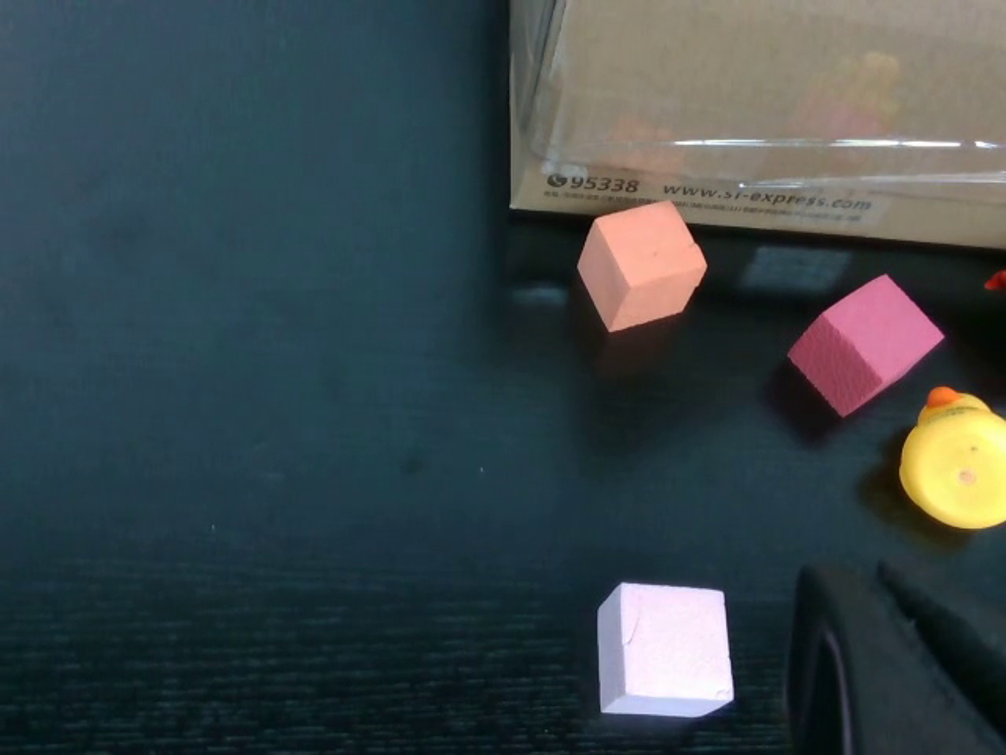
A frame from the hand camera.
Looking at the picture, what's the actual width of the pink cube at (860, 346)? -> Side to side, the width of the pink cube at (860, 346) is about 0.049 meters.
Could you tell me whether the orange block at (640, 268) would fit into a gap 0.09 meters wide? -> Yep
